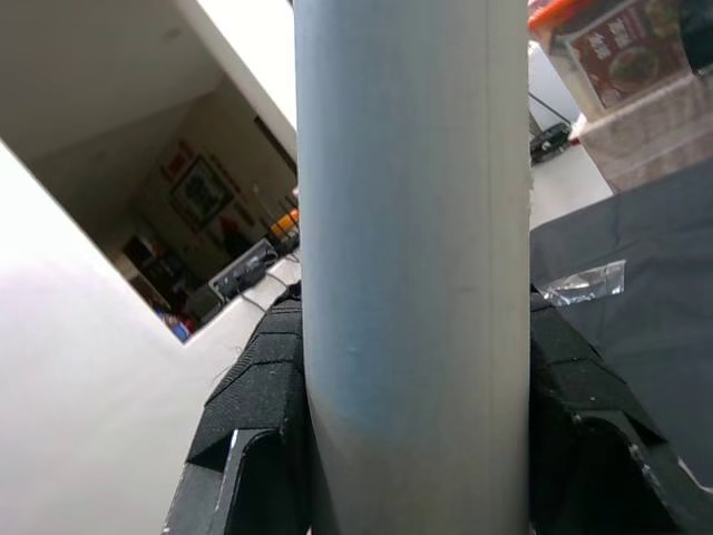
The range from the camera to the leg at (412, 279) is 57 millimeters.
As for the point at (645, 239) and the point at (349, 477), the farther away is the point at (645, 239).
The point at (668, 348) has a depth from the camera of 414 millimeters.
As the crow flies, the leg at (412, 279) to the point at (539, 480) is 37 millimeters.
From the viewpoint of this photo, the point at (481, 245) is 58 millimeters away.
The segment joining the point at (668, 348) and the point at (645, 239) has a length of 242 millimeters.
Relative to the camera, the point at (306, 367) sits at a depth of 65 millimeters.
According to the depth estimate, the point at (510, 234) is 60 millimeters from the camera.
